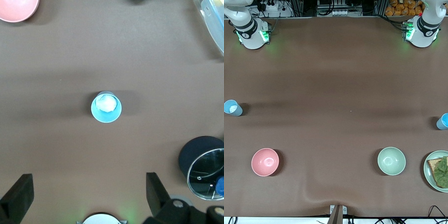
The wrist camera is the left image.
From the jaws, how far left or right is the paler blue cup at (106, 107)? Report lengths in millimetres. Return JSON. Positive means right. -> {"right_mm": 24}
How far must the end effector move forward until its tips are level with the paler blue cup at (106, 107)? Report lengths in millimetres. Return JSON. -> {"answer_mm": 389}
